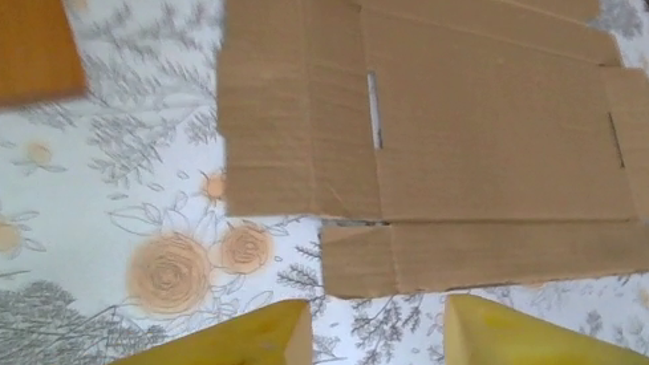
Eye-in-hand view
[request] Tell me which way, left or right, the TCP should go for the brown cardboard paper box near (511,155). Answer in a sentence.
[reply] In this image, the brown cardboard paper box near (511,155) sits on the gripper's right.
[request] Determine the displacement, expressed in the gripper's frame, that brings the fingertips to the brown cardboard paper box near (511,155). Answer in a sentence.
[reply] In the end effector's own frame, reaching the brown cardboard paper box near (511,155) takes a move of 11.3 cm to the right, 12.9 cm down and 30.4 cm forward.
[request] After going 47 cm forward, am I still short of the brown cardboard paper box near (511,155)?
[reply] No
